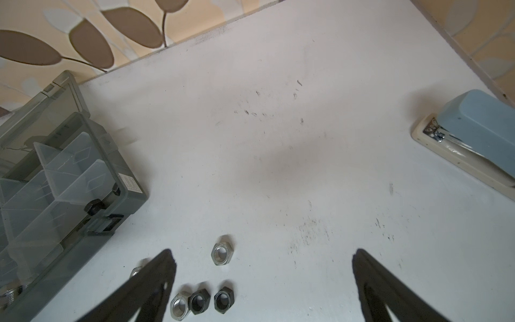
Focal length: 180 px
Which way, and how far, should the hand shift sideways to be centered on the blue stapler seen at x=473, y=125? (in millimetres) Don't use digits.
Right two hundred two millimetres.
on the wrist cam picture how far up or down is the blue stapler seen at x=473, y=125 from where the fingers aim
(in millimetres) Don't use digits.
Up thirty-six millimetres.
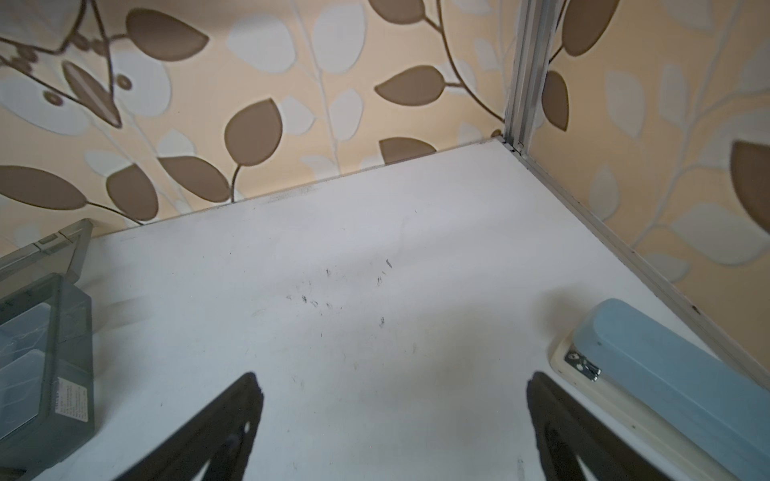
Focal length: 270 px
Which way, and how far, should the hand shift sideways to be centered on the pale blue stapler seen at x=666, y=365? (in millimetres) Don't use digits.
Right one hundred fifty-four millimetres.
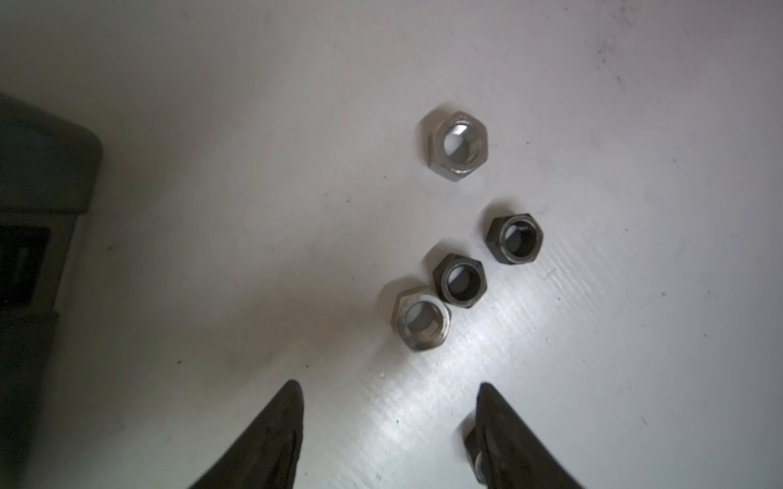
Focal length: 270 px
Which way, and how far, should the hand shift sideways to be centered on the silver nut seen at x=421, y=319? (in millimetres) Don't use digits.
Right fourteen millimetres.
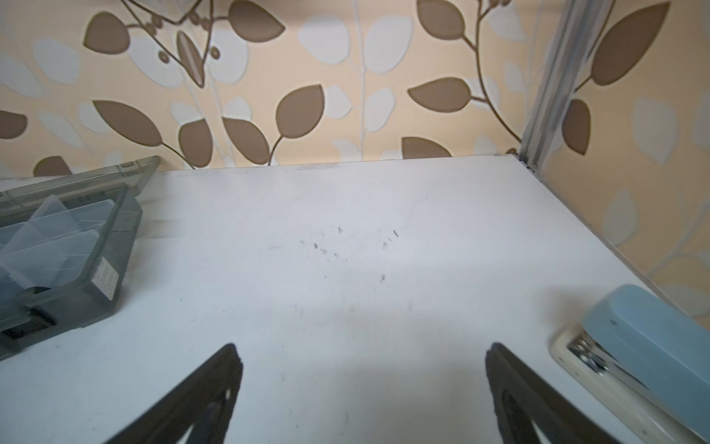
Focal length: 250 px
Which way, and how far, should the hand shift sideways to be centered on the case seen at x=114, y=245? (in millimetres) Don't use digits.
Left two hundred seventy-one millimetres.
